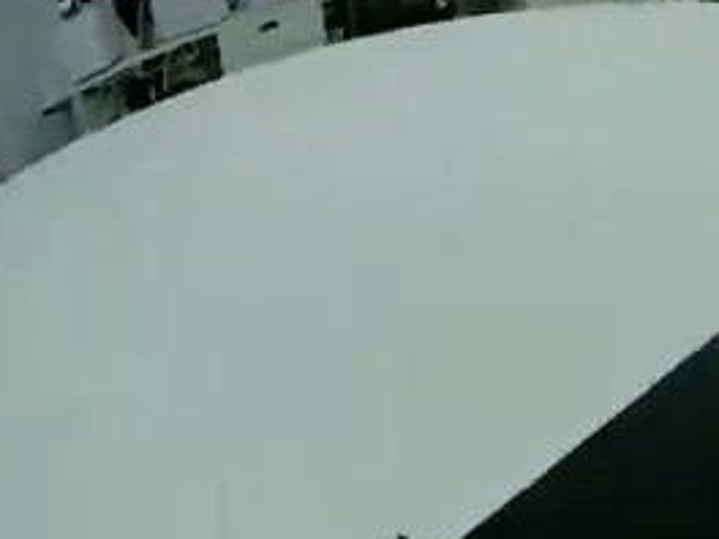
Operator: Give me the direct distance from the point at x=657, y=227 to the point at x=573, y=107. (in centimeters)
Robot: 19.4
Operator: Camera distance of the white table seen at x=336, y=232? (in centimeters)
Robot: 32.4
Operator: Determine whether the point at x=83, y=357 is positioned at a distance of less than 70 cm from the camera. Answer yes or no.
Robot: Yes
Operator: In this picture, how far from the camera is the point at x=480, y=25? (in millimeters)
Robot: 784
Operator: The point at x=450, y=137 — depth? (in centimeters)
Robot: 40.6
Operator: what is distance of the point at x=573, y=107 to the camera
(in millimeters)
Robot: 416
